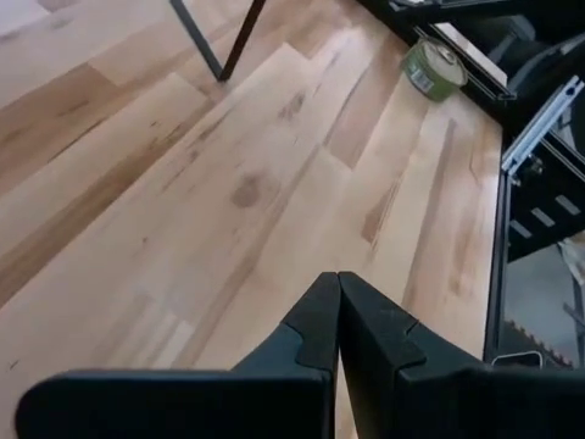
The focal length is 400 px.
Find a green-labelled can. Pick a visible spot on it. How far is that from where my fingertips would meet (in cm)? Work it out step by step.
Where the fingertips would meet: at (341, 292), depth ≈ 11.0 cm
Green-labelled can: at (433, 67), depth ≈ 51.2 cm
Forward = object depth − fingertip depth = 51.2 − 11.0 = 40.2 cm
Right of the fingertips ≈ 15.7 cm
Down from the fingertips ≈ -22.1 cm
Total distance = √(forward² + right² + down²) = √(40.2² + 15.7² + (-22.1)²) = 48.5 cm
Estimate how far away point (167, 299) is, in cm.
23.8
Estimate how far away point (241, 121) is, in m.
0.338
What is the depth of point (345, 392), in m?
0.268
